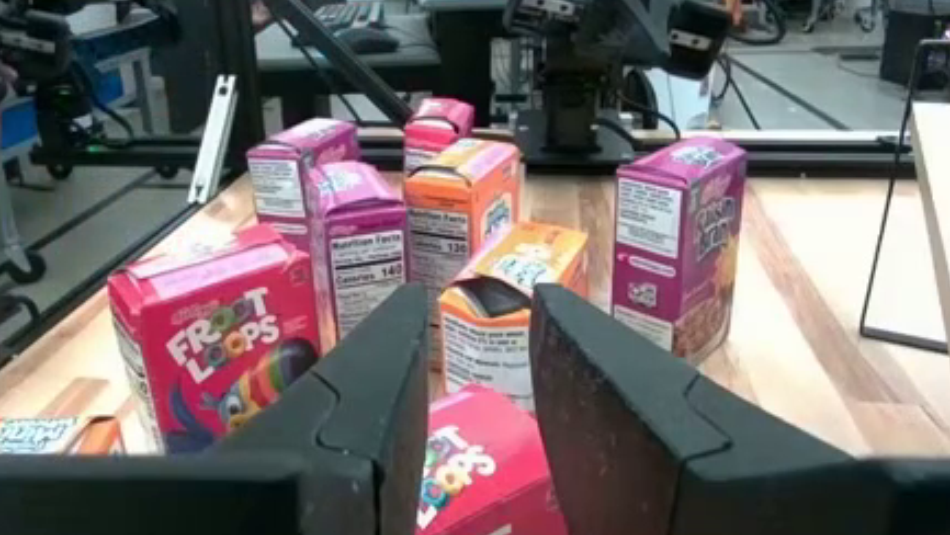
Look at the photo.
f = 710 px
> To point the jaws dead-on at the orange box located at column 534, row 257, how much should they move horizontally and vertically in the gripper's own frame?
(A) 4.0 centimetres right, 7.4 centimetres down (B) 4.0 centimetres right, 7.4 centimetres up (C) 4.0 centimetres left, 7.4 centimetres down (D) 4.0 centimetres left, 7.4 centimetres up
(A)
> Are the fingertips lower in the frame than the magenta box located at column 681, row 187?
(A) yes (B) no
(A)
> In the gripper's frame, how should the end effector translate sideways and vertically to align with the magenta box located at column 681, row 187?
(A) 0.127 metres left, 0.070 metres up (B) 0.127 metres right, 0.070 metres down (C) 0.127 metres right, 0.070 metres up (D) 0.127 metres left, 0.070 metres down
(B)
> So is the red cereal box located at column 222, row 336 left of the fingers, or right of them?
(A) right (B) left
(B)
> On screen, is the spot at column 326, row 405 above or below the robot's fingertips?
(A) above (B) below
(B)
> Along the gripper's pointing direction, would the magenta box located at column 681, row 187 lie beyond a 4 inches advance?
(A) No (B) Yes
(B)
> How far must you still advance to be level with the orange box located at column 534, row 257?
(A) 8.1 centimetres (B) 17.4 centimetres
(B)
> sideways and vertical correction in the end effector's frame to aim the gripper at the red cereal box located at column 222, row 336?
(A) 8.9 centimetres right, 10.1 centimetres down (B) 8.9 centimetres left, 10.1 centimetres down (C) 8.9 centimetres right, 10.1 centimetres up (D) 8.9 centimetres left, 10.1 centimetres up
(B)
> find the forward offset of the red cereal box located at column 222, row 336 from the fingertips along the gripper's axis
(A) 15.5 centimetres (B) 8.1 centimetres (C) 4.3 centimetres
(A)
